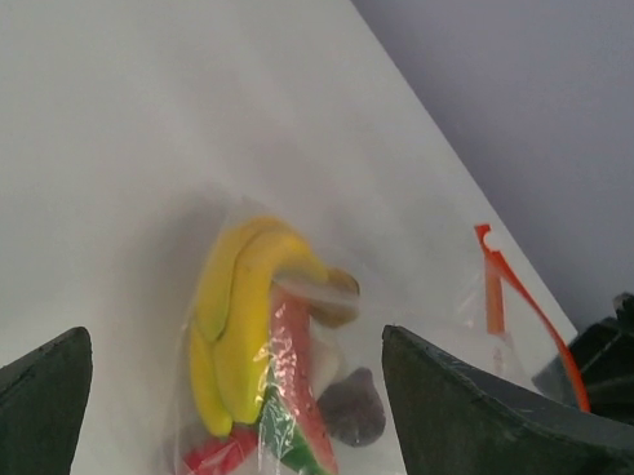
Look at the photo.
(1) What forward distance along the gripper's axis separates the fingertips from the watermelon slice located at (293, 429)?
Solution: 47 mm
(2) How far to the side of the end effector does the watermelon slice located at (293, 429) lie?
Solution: right: 34 mm
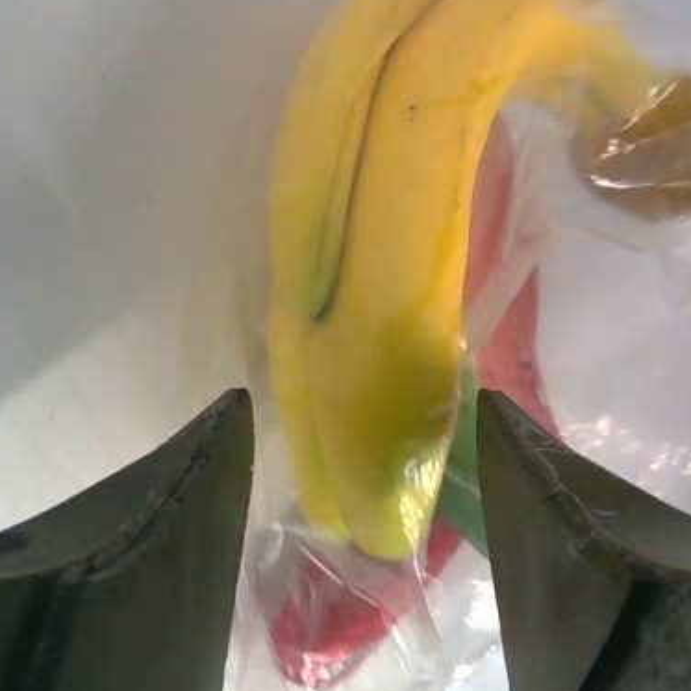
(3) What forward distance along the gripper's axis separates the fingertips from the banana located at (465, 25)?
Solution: 67 mm
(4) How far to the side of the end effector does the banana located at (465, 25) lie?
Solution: right: 23 mm
